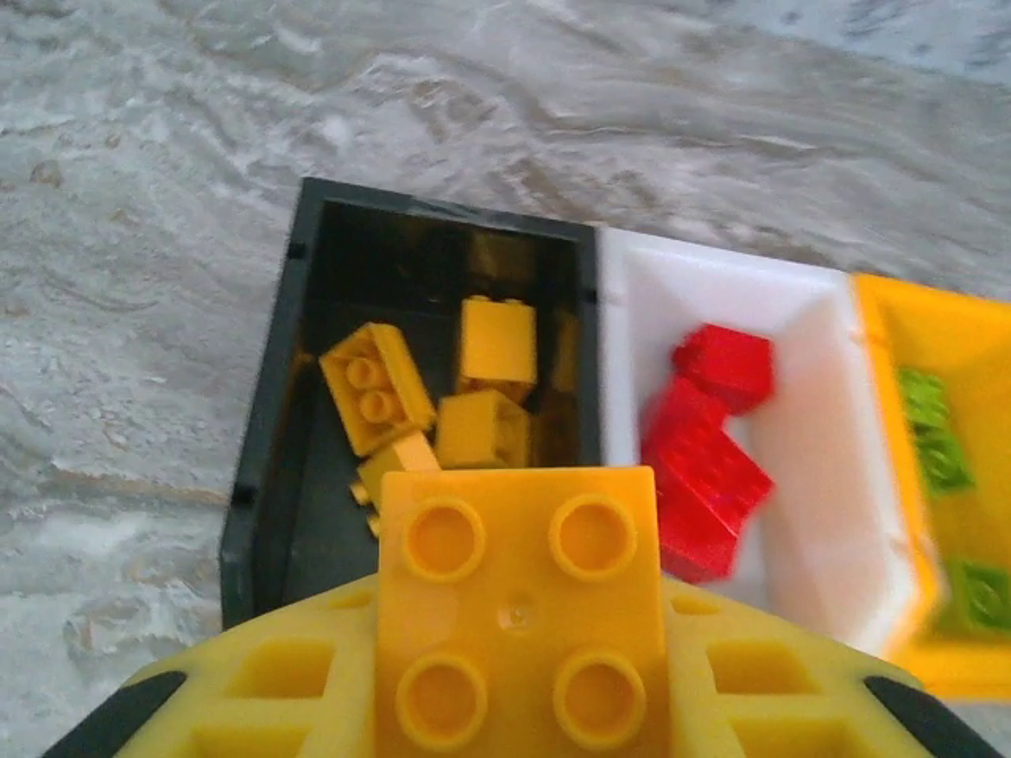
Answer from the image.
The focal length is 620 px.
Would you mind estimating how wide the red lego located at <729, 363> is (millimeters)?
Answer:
It's about 46 mm across.
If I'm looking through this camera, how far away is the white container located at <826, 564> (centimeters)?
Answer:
26 cm.
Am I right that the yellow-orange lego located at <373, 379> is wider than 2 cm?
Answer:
yes
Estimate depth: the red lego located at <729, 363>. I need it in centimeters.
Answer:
Approximately 30 cm.
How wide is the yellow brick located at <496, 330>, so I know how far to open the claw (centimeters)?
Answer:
My estimate is 3 cm.
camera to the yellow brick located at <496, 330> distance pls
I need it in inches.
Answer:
Somewhere near 11 in.
